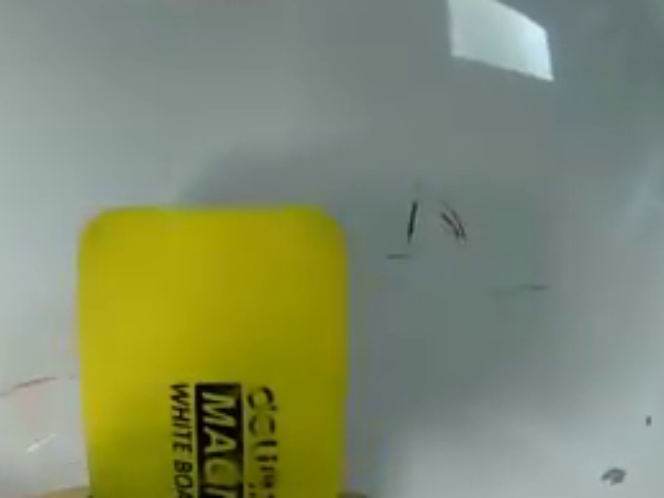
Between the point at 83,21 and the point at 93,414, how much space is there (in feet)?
0.399

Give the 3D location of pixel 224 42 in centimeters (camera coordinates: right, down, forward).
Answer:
(-3.1, -6.3, 15.4)

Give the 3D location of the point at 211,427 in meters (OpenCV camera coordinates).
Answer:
(-0.019, 0.029, 0.083)

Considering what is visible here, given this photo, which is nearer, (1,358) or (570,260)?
(1,358)

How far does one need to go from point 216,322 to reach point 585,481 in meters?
0.181

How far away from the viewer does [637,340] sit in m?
0.196

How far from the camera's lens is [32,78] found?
0.138m

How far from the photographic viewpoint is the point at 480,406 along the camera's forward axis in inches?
6.86

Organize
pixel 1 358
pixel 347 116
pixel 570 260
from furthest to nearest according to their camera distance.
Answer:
pixel 570 260
pixel 347 116
pixel 1 358

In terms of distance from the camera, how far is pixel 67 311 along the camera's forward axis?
5.48 inches

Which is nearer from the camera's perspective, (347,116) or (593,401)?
(347,116)

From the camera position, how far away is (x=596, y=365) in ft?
0.621

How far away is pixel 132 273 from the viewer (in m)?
0.084

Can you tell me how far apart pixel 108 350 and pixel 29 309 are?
74 millimetres

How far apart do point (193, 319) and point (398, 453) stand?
0.107 m

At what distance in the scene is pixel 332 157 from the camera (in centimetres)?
16.2

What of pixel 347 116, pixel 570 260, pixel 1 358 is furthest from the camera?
pixel 570 260

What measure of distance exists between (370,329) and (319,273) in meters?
0.076

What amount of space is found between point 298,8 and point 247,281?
0.359ft

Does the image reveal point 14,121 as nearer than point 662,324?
Yes

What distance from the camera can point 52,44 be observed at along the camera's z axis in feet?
0.458

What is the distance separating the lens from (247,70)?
15.6 centimetres

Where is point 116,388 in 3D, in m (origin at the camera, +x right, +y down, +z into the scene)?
(-0.035, 0.023, 0.081)
